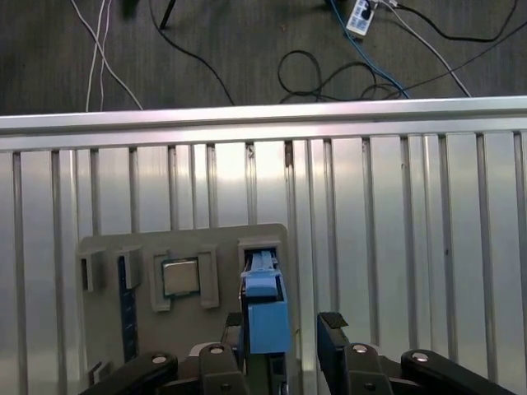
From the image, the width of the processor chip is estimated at 33 mm.
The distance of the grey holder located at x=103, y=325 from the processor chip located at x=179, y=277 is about 93 mm.
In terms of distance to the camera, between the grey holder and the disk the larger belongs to the grey holder.
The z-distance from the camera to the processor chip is 314 mm.
